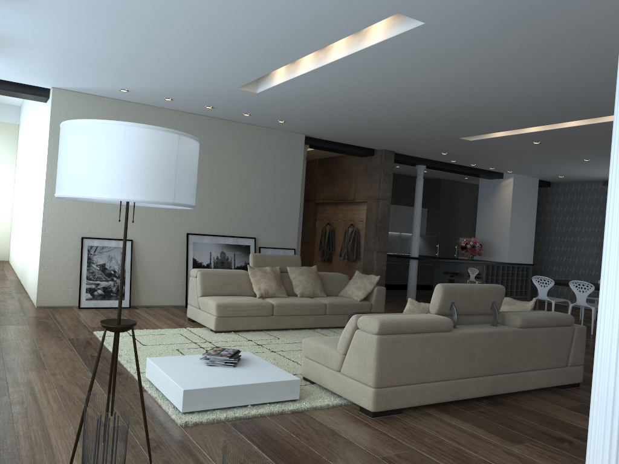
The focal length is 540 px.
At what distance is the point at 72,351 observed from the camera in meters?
5.05

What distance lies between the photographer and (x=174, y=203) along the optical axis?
8.66 feet

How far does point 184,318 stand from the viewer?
7.23m

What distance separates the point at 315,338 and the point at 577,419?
212 centimetres

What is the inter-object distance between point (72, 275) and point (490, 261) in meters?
9.07

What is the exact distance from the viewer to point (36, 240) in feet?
25.5

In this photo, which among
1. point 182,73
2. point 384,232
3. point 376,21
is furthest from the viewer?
point 384,232

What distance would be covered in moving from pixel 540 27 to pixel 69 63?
492 centimetres

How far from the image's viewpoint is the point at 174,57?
18.3ft

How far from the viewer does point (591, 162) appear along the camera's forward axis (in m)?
10.1

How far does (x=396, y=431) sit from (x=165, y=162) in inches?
90.9

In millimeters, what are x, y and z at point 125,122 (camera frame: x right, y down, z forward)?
(-855, -510, 2490)

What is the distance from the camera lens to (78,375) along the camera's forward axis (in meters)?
4.29

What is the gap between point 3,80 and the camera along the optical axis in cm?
721

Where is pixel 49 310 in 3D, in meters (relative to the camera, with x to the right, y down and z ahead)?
(-3.42, 1.04, 7.07)

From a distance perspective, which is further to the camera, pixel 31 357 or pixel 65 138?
pixel 31 357

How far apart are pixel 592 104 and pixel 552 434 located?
4097 millimetres

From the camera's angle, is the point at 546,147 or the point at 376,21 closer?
the point at 376,21

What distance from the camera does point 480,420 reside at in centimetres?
392

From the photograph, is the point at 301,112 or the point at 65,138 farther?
the point at 301,112

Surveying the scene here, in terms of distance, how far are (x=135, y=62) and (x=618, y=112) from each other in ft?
16.8

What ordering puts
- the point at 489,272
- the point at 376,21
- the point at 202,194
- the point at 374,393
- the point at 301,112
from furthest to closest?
the point at 489,272, the point at 202,194, the point at 301,112, the point at 376,21, the point at 374,393

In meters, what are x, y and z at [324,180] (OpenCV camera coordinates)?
(0.35, -1.15, 12.02)
